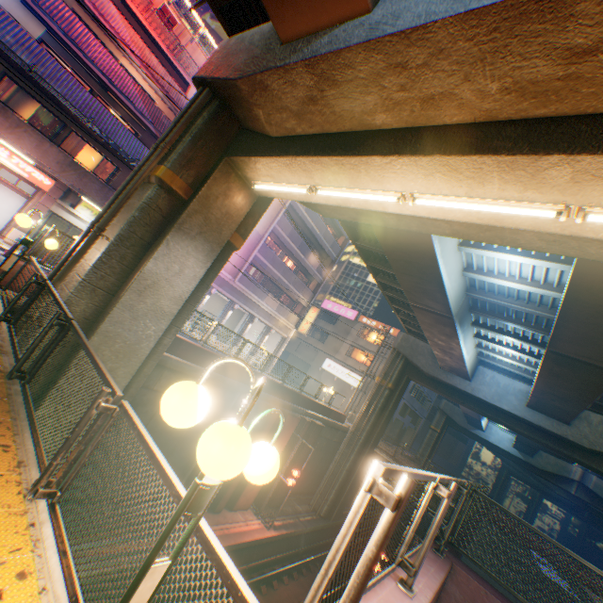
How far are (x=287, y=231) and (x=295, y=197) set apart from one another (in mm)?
20624

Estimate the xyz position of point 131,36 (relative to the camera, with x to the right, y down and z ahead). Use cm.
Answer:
(-1094, -1706, 1939)

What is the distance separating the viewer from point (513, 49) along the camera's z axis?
11.5ft

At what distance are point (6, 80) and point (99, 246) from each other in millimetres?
14234

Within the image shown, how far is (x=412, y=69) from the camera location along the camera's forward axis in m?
4.30

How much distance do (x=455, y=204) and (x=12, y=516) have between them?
6.73m

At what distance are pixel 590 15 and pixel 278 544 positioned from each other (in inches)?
887

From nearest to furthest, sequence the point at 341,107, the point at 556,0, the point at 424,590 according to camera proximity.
the point at 556,0 → the point at 424,590 → the point at 341,107

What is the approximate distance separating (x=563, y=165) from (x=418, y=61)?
7.69 ft

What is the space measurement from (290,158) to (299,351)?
39188 mm

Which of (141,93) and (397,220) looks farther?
(141,93)

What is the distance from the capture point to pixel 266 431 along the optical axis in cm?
1659

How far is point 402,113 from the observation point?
4996 millimetres

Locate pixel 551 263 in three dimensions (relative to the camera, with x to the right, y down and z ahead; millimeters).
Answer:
(7493, -1143, 9031)

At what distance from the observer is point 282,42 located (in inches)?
238

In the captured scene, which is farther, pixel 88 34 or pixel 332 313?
pixel 332 313

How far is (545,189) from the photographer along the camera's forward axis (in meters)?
4.12

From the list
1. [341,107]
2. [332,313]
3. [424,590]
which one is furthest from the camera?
[332,313]

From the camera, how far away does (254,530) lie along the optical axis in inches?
632

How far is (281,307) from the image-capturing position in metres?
31.0

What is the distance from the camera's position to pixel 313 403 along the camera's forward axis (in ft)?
69.7

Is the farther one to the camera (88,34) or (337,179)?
(88,34)

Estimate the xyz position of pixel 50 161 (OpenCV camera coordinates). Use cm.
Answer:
(-1249, -696, 1499)
